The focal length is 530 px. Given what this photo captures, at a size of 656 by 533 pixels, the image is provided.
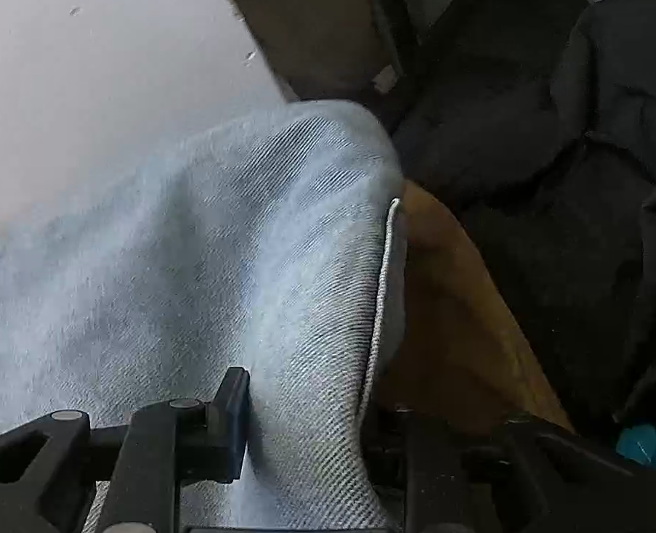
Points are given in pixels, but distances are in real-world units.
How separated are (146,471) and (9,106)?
0.27m

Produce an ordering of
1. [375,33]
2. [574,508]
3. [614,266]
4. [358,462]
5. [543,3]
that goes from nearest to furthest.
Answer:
[574,508] < [358,462] < [614,266] < [543,3] < [375,33]

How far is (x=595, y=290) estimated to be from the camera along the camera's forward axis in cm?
24.7

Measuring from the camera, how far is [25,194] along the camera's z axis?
29.2 cm

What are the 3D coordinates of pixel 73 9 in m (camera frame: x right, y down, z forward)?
(-0.129, -0.132, 0.229)

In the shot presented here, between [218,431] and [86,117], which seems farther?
[86,117]

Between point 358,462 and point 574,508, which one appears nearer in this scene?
point 574,508

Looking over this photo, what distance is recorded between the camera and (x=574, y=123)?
0.30 meters

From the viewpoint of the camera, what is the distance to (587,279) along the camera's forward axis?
253 millimetres

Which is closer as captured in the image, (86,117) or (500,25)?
(86,117)

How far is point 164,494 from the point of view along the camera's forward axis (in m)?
0.07

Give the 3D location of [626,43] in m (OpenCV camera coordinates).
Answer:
(0.197, -0.142, 0.286)

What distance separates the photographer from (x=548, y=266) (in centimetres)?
26.9

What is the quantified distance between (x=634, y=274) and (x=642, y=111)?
0.11m

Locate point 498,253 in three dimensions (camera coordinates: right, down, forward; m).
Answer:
(0.096, -0.007, 0.288)

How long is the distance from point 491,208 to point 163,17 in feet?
0.71

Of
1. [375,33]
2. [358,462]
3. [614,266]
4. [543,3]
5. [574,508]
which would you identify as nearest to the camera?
[574,508]

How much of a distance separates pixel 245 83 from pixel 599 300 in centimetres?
22.2

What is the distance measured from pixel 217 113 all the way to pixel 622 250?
0.781 feet

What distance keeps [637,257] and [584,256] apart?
0.03 meters

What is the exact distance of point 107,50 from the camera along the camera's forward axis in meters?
0.25

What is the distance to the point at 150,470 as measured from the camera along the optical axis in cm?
7.2

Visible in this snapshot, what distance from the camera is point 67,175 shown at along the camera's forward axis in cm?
29.3
